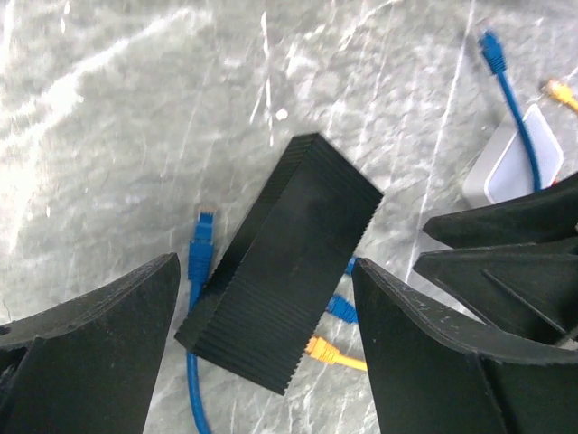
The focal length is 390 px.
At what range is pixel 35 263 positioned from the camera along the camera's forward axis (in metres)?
0.18

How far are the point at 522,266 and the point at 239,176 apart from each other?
16.4cm

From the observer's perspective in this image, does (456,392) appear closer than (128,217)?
Yes

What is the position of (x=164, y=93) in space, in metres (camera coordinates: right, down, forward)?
(-0.068, -0.067, 0.211)

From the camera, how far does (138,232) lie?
0.21 m

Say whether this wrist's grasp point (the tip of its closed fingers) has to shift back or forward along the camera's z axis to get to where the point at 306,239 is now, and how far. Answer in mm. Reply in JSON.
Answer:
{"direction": "forward", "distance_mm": 76}

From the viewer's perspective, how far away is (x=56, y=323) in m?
0.08

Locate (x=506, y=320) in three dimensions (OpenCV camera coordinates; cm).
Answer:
(12.4, 5.9, 22.2)

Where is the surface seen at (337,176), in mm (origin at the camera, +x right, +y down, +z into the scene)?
(29, -24, 234)

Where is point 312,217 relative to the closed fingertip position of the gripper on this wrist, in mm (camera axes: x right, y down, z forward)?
(23, -18, 78)

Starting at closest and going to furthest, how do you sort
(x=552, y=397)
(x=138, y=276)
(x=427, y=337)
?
(x=552, y=397) → (x=427, y=337) → (x=138, y=276)

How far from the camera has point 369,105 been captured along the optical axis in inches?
11.08

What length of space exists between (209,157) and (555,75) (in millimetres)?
378

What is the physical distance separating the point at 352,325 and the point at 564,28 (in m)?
0.38

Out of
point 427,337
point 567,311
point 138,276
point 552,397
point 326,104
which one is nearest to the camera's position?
point 552,397

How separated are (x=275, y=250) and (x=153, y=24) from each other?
0.14 m

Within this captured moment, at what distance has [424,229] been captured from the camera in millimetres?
283

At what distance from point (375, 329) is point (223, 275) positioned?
11.4 cm

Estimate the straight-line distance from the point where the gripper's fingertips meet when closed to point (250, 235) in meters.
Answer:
0.06

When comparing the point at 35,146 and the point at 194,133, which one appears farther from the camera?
the point at 194,133

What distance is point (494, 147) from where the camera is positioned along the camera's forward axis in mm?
337

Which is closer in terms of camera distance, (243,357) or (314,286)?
(243,357)

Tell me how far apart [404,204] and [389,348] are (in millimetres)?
216

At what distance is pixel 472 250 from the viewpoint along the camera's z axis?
0.22 meters

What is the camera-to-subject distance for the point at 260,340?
0.21 meters

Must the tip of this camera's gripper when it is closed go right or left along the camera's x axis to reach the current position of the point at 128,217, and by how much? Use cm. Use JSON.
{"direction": "left", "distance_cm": 7.6}

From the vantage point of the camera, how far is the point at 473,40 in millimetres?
334
